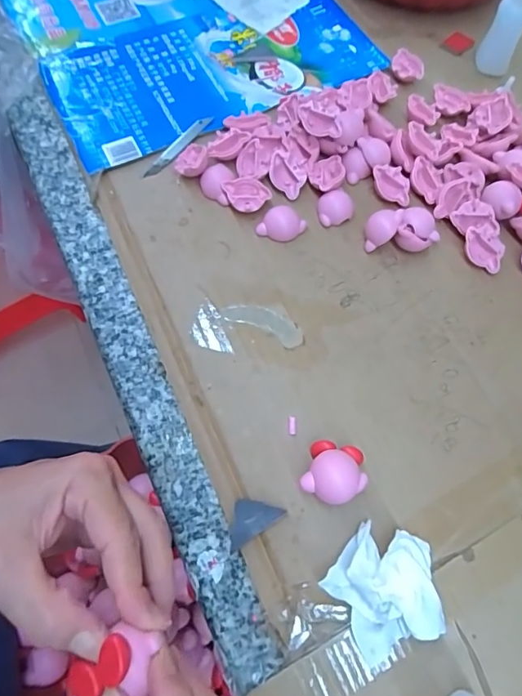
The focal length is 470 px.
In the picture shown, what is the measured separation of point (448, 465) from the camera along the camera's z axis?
0.985ft

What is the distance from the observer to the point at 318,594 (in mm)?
278

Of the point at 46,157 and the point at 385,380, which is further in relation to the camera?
the point at 46,157

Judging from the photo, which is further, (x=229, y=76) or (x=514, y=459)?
(x=229, y=76)

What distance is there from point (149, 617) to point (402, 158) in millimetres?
344

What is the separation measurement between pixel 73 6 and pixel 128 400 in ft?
1.26

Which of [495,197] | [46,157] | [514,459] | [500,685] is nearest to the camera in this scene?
[500,685]

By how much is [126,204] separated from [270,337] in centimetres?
15.9

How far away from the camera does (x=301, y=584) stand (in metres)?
0.28

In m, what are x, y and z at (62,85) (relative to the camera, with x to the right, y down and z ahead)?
(-0.169, -0.225, 0.391)

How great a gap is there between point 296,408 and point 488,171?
0.25 metres

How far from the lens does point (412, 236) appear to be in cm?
33.1

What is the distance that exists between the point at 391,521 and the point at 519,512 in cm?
8.0

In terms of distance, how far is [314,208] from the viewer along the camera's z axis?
36.0 centimetres

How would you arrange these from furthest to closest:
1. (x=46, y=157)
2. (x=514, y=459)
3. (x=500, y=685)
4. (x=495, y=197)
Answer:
(x=46, y=157) → (x=495, y=197) → (x=514, y=459) → (x=500, y=685)

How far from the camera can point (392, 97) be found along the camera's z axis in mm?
387

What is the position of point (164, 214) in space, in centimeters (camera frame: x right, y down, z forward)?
(-7.4, -10.5, 36.1)

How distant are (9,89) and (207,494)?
37.6 cm

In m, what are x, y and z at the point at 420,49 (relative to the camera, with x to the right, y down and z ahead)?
(0.155, -0.291, 0.420)

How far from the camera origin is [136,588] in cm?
22.0

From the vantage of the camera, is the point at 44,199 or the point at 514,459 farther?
the point at 44,199

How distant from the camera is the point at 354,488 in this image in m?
0.28

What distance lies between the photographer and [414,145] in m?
0.36
